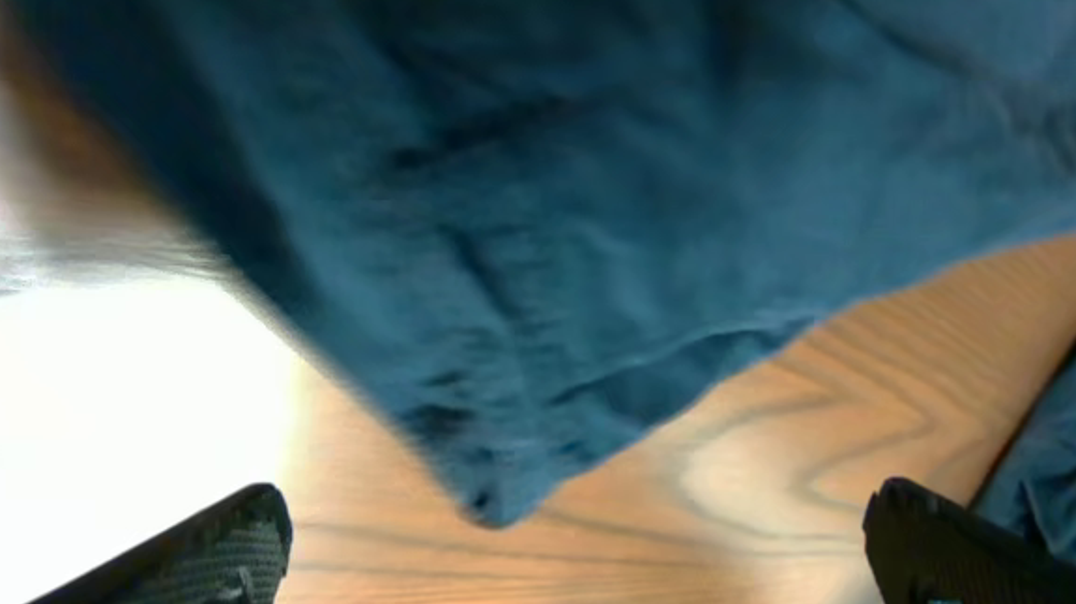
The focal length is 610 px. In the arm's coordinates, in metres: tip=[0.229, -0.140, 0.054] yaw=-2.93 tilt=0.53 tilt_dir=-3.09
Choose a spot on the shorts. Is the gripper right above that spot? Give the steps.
Shorts: pixel (539, 279)
Spot straight below the gripper: (437, 318)
Gap right in the image ~ 0.027 m
Gap up in the image ~ 0.003 m
Image right, in the arm's axes = (cos(yaw), sin(yaw)) = (cos(-2.93), sin(-2.93)) = (-0.978, -0.210)
Image up, in the arm's axes = (-sin(yaw), cos(yaw)) = (0.210, -0.978)
Move = gap right * image right + gap up * image up = 0.027 * (-0.978, -0.210) + 0.003 * (0.210, -0.978) = (-0.026, -0.009) m
New position = tip + move = (0.229, -0.140) + (-0.026, -0.009) = (0.203, -0.149) m
Length of the move = sqrt((-0.026)**2 + (-0.009)**2) = 0.028 m
Lined up (within 0.02 m)? 0.028 >= 0.02, so no
